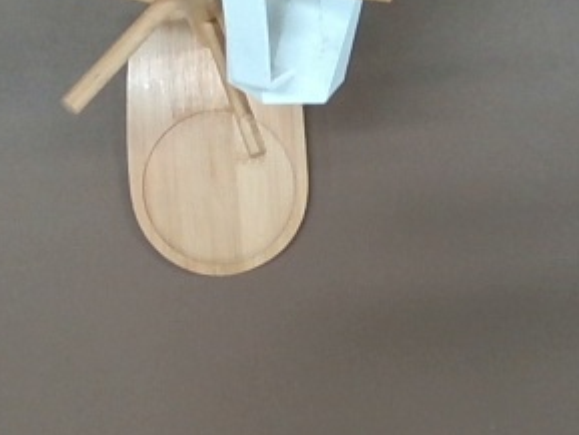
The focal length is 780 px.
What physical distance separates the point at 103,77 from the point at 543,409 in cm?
48.0

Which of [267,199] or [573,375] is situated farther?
[573,375]

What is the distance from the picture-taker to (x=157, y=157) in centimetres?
59.6

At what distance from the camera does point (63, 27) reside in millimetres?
590

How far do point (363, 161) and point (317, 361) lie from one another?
16.6 cm

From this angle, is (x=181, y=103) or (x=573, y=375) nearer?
(x=181, y=103)

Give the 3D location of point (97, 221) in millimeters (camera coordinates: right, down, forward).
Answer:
(-152, 3, 608)

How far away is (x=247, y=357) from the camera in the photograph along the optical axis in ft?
2.07

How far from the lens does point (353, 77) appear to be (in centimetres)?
60.8

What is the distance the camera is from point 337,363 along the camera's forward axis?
635mm

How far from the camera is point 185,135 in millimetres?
595

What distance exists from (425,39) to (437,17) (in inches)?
0.76

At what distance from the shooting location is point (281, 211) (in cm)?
60.7

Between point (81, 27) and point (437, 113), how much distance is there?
285 millimetres

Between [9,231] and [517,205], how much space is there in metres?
0.41

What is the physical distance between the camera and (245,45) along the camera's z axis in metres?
0.36

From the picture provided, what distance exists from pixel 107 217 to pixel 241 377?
16.8 centimetres

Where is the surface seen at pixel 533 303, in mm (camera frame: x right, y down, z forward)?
(200, 70, 640)

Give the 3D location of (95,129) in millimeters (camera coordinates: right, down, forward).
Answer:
(-151, -69, 600)

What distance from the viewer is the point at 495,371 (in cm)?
64.5
